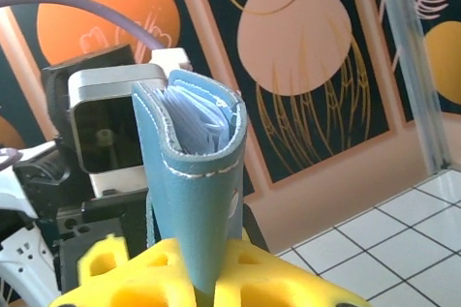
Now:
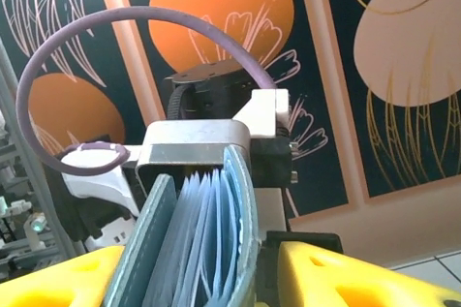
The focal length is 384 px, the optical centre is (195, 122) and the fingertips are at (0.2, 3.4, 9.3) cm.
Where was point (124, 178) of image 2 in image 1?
[17, 180]
